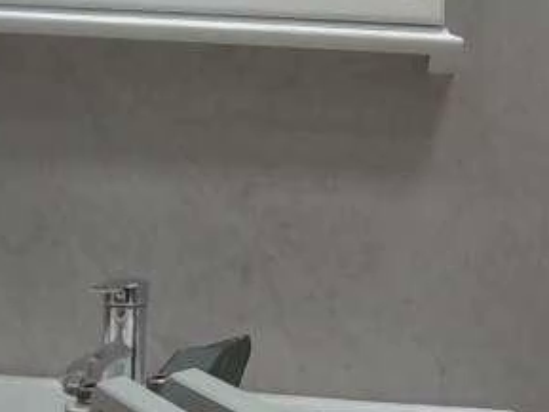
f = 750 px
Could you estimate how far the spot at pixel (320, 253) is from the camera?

0.802 m

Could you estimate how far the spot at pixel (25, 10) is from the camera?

0.751 m

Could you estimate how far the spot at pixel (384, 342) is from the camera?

0.788 m

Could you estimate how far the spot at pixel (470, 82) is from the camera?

0.776 m

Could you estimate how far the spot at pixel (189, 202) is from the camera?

0.828 m

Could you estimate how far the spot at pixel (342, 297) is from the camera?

0.797 m

